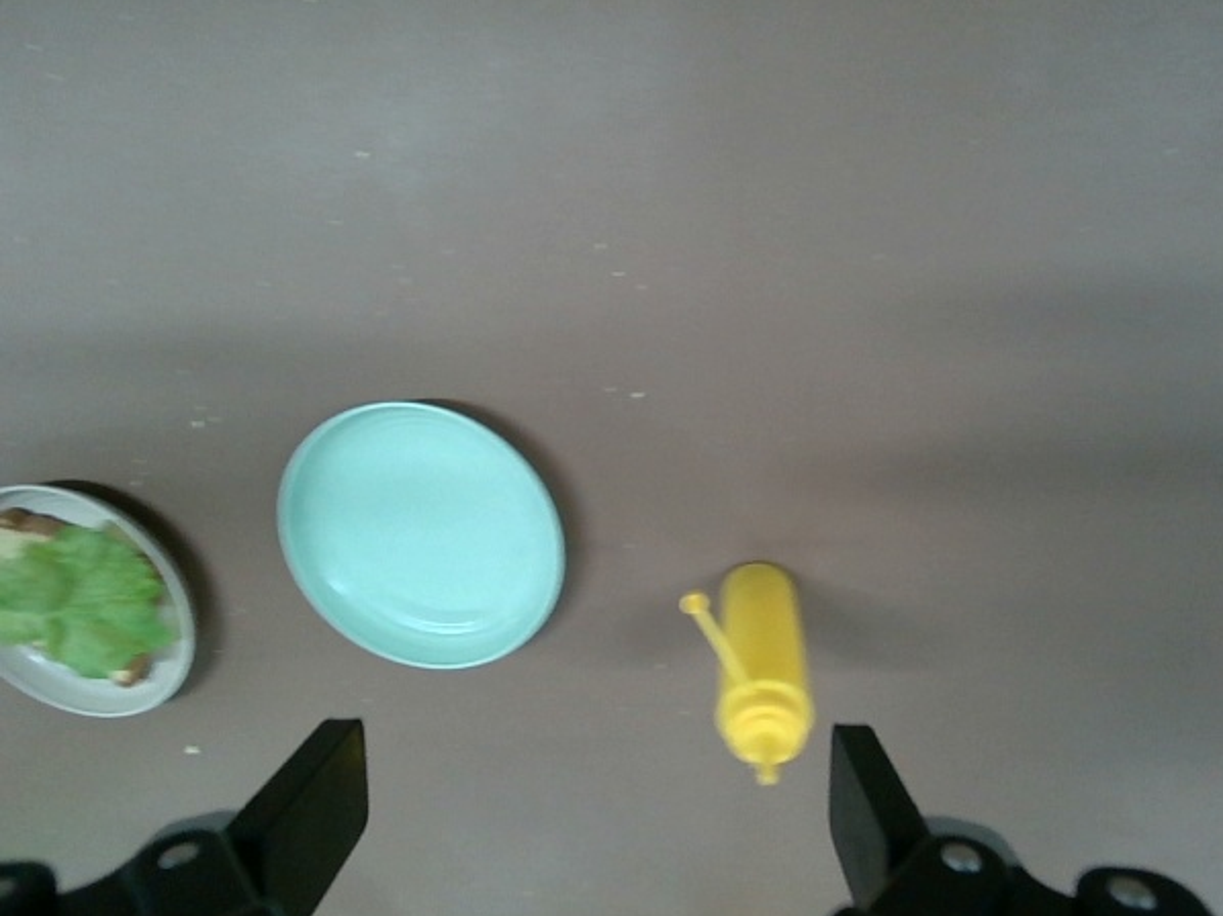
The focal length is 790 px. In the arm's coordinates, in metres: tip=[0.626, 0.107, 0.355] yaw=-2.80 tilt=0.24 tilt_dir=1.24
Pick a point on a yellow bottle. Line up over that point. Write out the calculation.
Yellow bottle: at (765, 706)
Where the gripper would land: (718, 382)
Error right in the image ~ 0.035 m
Error up in the image ~ -0.134 m
Image right, in the arm's axes = (cos(yaw), sin(yaw)) = (cos(-2.80), sin(-2.80)) = (-0.942, -0.335)
Image up, in the arm's axes = (-sin(yaw), cos(yaw)) = (0.335, -0.942)
Move = error right * image right + error up * image up = 0.035 * (-0.942, -0.335) + (-0.134) * (0.335, -0.942) = (-0.078, 0.115) m
Target = tip + move = (0.626, 0.107) + (-0.078, 0.115) = (0.548, 0.222) m
Length of the move = sqrt((-0.078)**2 + 0.115**2) = 0.139 m
Lined up to begin with (within 0.02 m)? 0.139 >= 0.02, so no
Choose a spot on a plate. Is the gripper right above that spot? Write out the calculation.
Plate: at (420, 532)
Where the gripper would land: (718, 382)
Error right in the image ~ -0.209 m
Error up in the image ~ -0.110 m
Image right, in the arm's axes = (cos(yaw), sin(yaw)) = (cos(-2.80), sin(-2.80)) = (-0.942, -0.335)
Image up, in the arm's axes = (-sin(yaw), cos(yaw)) = (0.335, -0.942)
Move = error right * image right + error up * image up = -0.209 * (-0.942, -0.335) + (-0.110) * (0.335, -0.942) = (0.160, 0.174) m
Target = tip + move = (0.626, 0.107) + (0.160, 0.174) = (0.786, 0.281) m
Length of the move = sqrt(0.160**2 + 0.174**2) = 0.236 m
Lined up (within 0.02 m)? 0.236 >= 0.02, so no
